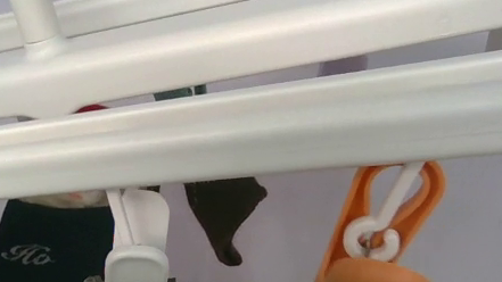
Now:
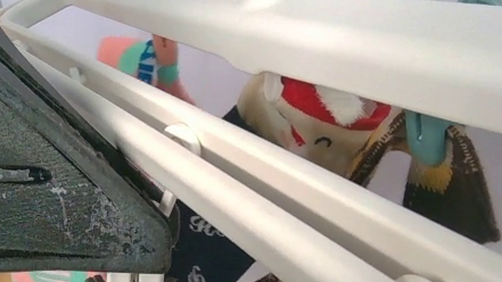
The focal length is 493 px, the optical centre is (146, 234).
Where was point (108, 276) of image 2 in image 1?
moved
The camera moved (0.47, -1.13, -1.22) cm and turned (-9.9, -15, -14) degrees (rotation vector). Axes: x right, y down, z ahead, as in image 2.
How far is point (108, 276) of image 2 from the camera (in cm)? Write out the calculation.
Match in image 1: it moved, so can't triangulate
Estimated depth ≈ 13.0 cm
